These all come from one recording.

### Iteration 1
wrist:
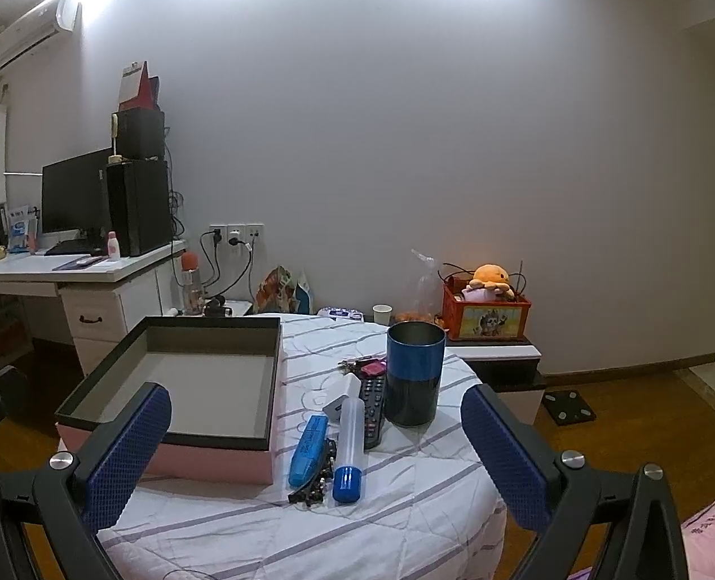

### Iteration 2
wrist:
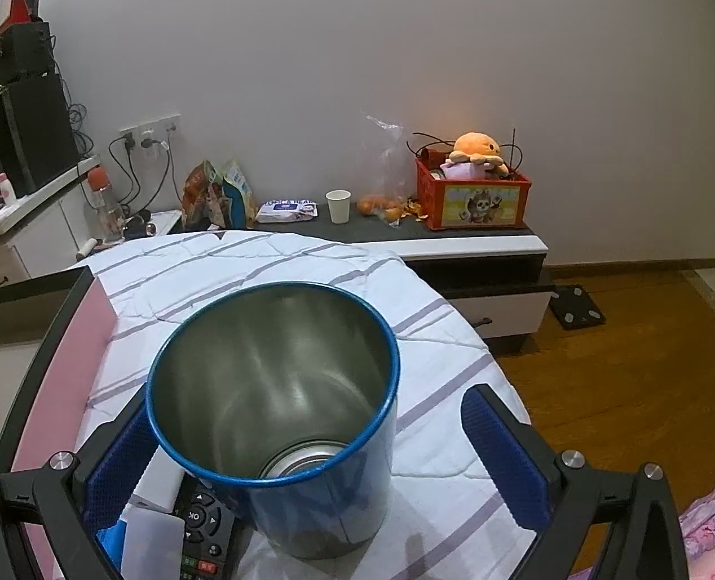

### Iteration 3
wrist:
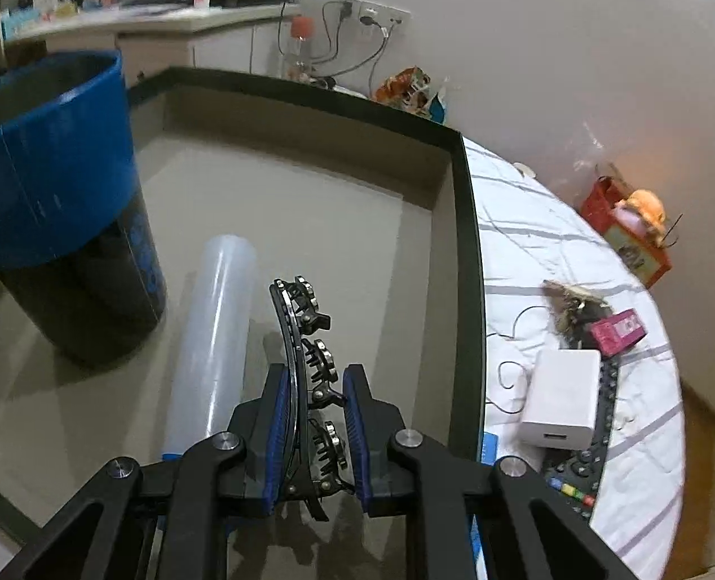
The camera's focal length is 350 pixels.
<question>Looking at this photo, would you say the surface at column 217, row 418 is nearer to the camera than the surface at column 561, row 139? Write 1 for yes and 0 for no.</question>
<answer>1</answer>
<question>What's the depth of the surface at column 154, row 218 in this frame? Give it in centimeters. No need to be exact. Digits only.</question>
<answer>17</answer>
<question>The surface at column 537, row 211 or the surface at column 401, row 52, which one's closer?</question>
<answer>surface at column 537, row 211</answer>
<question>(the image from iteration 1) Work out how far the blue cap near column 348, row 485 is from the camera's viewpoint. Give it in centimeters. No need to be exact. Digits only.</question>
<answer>27</answer>
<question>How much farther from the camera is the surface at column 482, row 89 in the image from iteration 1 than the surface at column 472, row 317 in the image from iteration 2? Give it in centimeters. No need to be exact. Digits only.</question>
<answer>16</answer>
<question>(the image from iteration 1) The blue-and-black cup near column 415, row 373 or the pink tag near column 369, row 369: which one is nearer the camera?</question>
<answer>blue-and-black cup</answer>
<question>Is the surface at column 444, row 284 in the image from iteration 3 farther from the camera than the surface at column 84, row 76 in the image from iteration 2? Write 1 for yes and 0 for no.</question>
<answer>0</answer>
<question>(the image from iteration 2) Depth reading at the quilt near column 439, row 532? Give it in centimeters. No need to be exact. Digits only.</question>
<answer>13</answer>
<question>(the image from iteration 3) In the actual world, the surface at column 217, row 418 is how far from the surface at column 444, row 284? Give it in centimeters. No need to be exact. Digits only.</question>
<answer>12</answer>
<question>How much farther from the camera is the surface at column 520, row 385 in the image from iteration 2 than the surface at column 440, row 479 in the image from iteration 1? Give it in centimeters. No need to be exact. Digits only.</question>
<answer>75</answer>
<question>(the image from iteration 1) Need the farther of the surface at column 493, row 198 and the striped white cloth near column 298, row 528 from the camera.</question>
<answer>surface at column 493, row 198</answer>
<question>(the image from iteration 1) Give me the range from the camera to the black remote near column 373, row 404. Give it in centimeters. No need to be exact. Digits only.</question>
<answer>40</answer>
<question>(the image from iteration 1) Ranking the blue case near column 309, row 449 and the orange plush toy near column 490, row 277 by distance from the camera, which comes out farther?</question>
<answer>orange plush toy</answer>
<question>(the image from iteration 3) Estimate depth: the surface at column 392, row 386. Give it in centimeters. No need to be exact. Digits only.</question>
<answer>15</answer>
